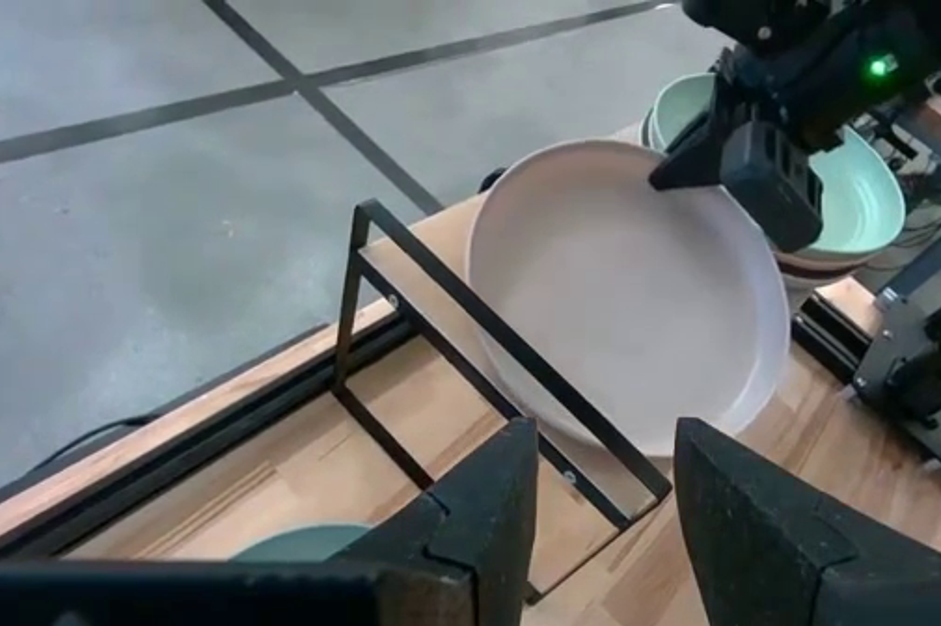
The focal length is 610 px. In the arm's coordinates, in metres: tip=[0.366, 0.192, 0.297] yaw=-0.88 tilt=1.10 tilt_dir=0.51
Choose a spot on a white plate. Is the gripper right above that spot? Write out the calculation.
White plate: pixel (623, 271)
Spot straight below the gripper: below the picture
Offset right in the picture ≈ 0.077 m
Offset up in the picture ≈ 0.218 m
Picture right, in the arm's axes = (cos(yaw), sin(yaw)) = (cos(-0.88), sin(-0.88)) = (0.637, -0.771)
Picture up, in the arm's axes = (-sin(yaw), cos(yaw)) = (0.771, 0.637)
Move = offset right × picture right + offset up × picture up = 0.077 × (0.637, -0.771) + 0.218 × (0.771, 0.637) = (0.217, 0.079) m
Target = tip + move = (0.366, 0.192) + (0.217, 0.079) = (0.583, 0.271) m
Distance to move = √(0.217² + 0.079²) = 0.231 m
Lined up (within 0.02 m)? 0.231 ≥ 0.02, so no
